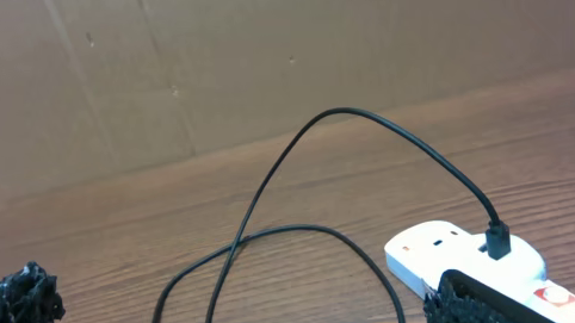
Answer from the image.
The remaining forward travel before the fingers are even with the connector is 116 mm.
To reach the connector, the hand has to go right.
